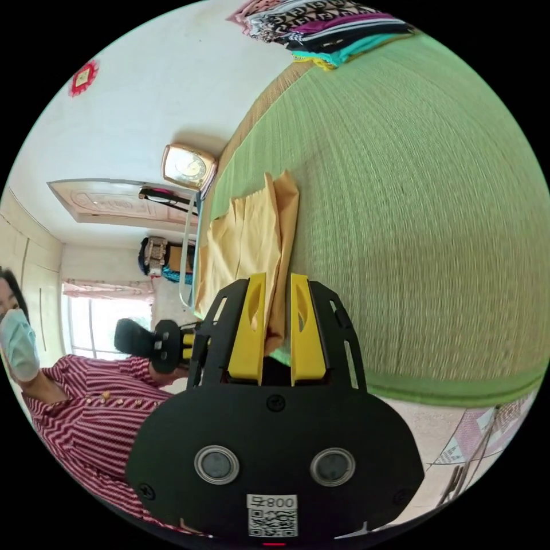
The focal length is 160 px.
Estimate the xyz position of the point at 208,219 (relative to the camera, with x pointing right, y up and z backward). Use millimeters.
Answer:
(-411, 392, -939)

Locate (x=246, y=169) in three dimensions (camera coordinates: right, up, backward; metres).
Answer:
(-0.100, 0.418, -0.514)

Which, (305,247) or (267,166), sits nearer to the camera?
(305,247)

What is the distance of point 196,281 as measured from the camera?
1060 mm

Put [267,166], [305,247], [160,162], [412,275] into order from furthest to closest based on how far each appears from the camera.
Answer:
[160,162]
[267,166]
[305,247]
[412,275]

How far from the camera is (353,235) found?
0.197m

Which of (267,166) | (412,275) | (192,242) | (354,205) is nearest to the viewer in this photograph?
(412,275)

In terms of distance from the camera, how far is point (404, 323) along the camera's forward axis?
136 mm

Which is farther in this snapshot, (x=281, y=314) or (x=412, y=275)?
(x=281, y=314)

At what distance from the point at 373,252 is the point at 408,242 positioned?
47 millimetres

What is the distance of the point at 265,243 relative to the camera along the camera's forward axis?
328mm

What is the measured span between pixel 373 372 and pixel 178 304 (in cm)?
360.5

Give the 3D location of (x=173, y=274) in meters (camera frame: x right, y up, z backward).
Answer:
(-1.782, 0.116, -2.546)

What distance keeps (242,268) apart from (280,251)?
0.163m

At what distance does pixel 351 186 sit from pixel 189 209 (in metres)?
1.434

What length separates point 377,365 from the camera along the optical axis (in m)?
0.152

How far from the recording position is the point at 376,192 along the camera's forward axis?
16.8cm

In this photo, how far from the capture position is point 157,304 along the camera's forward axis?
276.6cm

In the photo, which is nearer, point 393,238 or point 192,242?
point 393,238

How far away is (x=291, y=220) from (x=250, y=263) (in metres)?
0.149

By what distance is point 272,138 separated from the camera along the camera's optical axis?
381 millimetres

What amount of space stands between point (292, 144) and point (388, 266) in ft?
1.196

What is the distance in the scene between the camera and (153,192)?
1147mm
